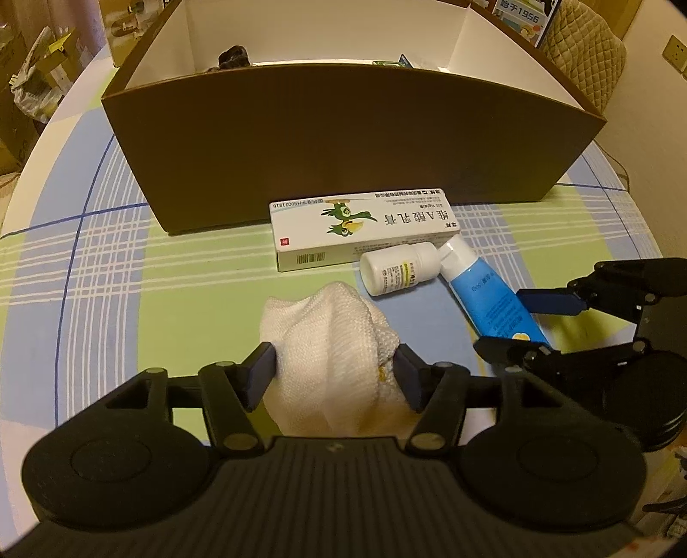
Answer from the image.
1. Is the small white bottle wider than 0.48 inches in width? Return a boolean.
True
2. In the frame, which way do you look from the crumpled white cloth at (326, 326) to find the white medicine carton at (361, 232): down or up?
up
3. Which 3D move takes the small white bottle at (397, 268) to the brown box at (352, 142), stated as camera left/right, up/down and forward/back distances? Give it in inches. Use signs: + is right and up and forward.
(-1.1, 2.8, -0.7)
